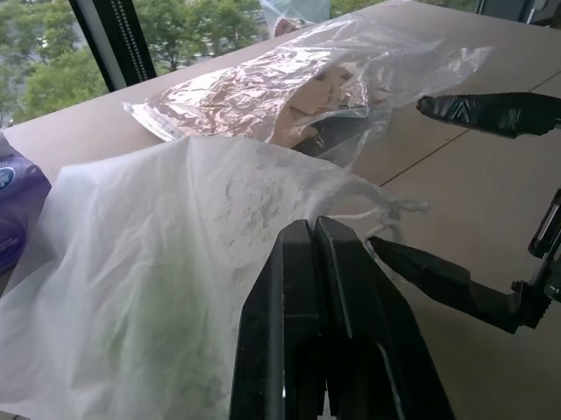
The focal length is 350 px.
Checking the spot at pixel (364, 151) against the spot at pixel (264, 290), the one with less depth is the spot at pixel (264, 290).
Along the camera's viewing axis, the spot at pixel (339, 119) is 13.0 inches out.
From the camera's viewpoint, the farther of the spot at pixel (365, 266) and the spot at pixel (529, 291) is the spot at pixel (529, 291).
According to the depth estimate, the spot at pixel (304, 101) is 13.2 inches from the camera.
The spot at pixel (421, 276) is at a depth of 6.0 inches.
